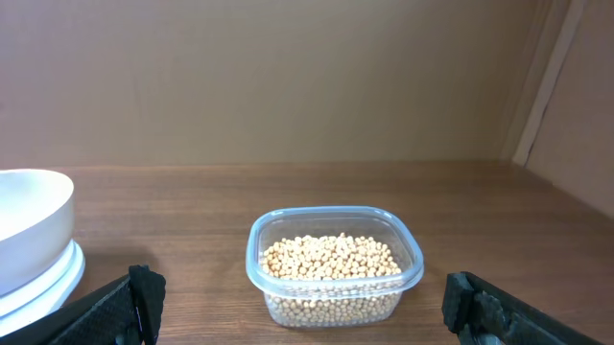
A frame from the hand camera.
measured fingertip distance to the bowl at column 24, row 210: 0.41m.
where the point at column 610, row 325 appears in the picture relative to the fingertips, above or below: Below.
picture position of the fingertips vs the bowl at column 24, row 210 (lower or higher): Lower.
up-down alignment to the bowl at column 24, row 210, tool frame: 0.12m down.
